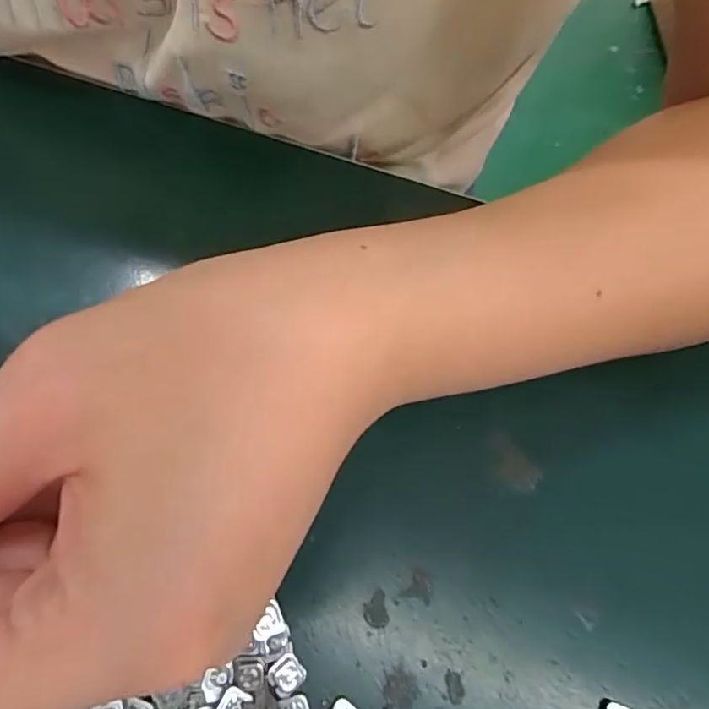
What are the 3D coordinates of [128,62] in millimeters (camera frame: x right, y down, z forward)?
(-96, -122, 220)

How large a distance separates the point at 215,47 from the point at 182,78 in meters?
0.025

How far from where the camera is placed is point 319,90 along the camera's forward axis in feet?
0.654

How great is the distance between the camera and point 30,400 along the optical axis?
3.22 inches

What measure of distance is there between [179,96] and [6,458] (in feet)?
0.610

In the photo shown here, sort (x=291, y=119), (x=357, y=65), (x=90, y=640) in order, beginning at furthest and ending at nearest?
1. (x=291, y=119)
2. (x=357, y=65)
3. (x=90, y=640)

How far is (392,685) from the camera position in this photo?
16.1cm

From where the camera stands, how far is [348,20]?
6.87 inches

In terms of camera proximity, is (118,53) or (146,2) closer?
(146,2)

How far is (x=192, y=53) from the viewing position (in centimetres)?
19.6

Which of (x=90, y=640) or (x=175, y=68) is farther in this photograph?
(x=175, y=68)

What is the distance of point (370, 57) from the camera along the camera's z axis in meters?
0.185

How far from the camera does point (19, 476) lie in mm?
88

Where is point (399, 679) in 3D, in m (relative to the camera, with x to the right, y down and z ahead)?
(0.013, 0.100, 0.161)

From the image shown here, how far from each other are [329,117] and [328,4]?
0.158ft

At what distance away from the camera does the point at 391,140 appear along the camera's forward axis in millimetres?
244

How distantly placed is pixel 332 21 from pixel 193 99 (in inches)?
3.02

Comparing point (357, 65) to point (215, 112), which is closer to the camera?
point (357, 65)

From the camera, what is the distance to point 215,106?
223 mm

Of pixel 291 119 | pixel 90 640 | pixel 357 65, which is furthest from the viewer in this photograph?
pixel 291 119

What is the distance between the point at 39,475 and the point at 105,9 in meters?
0.186

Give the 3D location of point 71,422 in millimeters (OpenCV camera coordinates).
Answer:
(-46, 11, 82)

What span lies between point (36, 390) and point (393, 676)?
0.138 m
